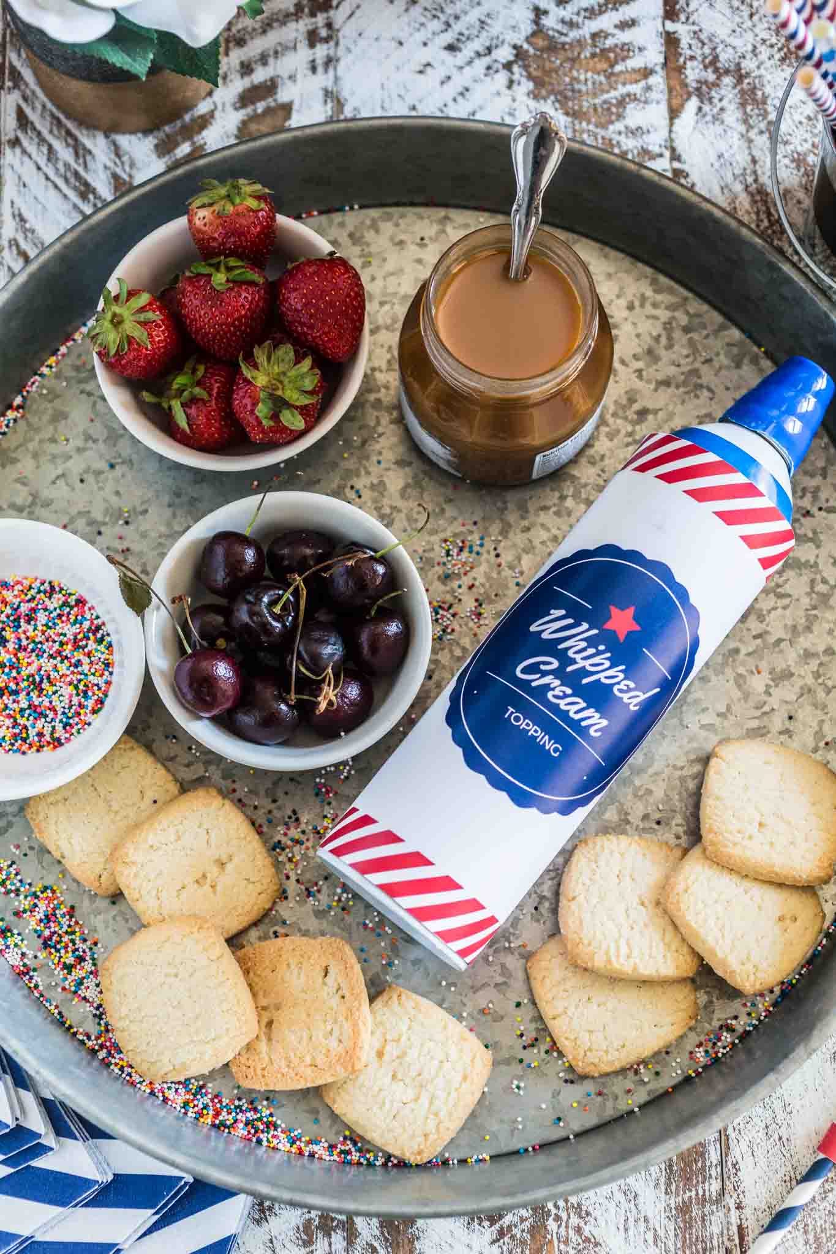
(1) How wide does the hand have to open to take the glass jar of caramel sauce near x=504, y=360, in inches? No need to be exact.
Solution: 3 inches
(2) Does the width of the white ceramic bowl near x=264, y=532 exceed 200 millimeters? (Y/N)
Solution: N
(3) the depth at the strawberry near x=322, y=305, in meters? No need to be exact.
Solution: 0.62 meters
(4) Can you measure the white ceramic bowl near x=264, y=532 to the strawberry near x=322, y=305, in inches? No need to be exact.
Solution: 3 inches
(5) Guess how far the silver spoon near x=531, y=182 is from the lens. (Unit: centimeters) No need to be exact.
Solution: 57 centimeters
